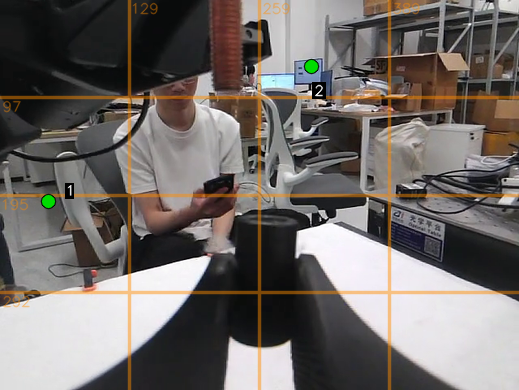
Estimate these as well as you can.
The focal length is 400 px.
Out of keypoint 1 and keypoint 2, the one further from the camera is keypoint 2.
